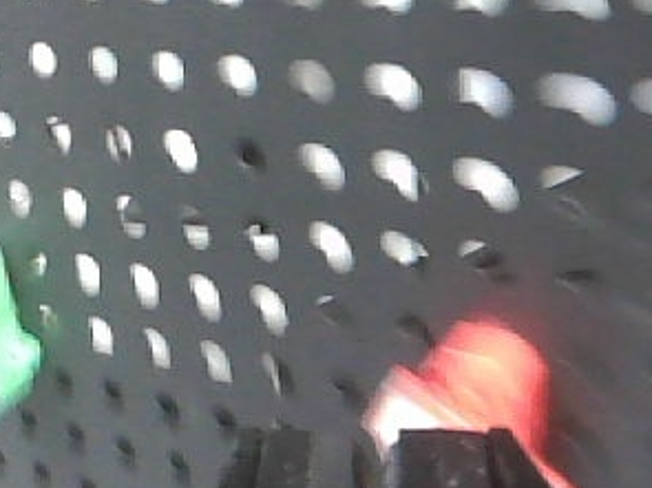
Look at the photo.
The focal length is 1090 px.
what is distance of pixel (485, 422) to the camera
A) 0.175 meters B) 0.264 meters
A) 0.175 meters
Is pixel (14, 402) or is pixel (1, 91) the farther one from the camera?
A) pixel (14, 402) B) pixel (1, 91)
A) pixel (14, 402)
What depth would a depth sensor at the camera report for pixel (498, 204)?
A) 0.341 meters B) 0.173 meters C) 0.088 meters
B) 0.173 meters
What is the distance between the camera and pixel (343, 361)?
A) 0.310 meters B) 0.203 meters
B) 0.203 meters
